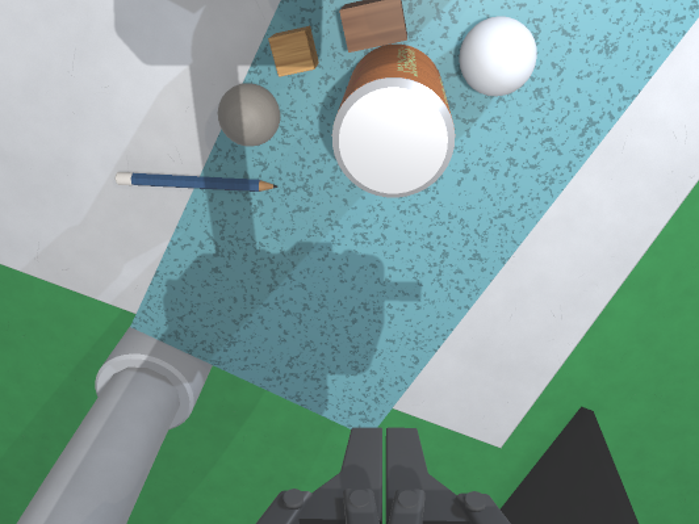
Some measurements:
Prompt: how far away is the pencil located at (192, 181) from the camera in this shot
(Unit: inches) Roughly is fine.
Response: 18 inches.

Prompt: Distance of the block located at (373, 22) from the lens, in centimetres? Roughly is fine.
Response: Approximately 37 centimetres.

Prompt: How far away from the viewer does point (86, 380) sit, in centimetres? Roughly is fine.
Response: The camera is 169 centimetres from point (86, 380).

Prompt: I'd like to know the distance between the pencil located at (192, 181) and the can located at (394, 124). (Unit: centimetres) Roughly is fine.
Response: The distance is about 21 centimetres.

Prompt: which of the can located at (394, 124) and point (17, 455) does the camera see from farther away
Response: Point (17, 455), I'd say.

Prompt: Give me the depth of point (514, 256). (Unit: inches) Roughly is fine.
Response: Roughly 19 inches from the viewpoint.

